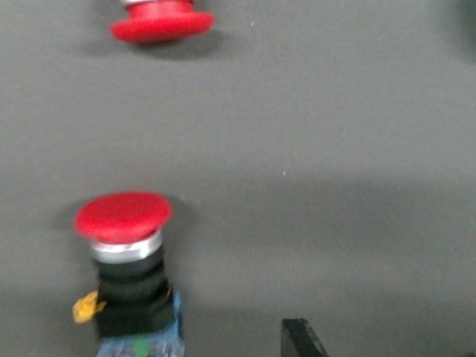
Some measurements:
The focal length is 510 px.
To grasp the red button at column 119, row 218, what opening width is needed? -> Maybe 3.7 cm.
